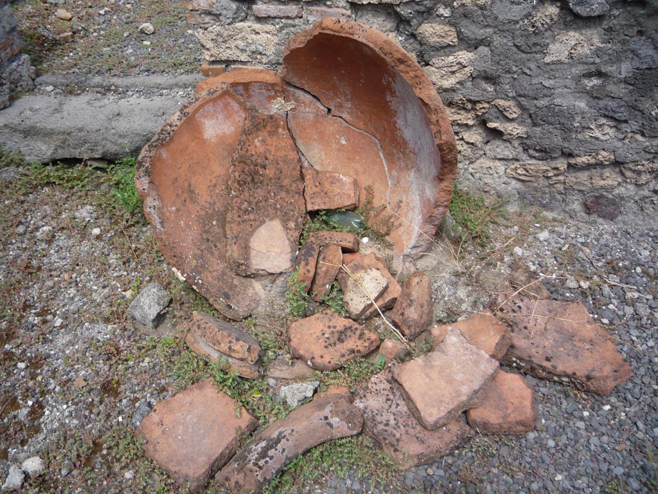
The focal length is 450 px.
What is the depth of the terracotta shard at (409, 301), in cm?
250.0
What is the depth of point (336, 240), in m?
2.71
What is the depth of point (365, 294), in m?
2.55
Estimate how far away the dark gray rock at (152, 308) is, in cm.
261.3
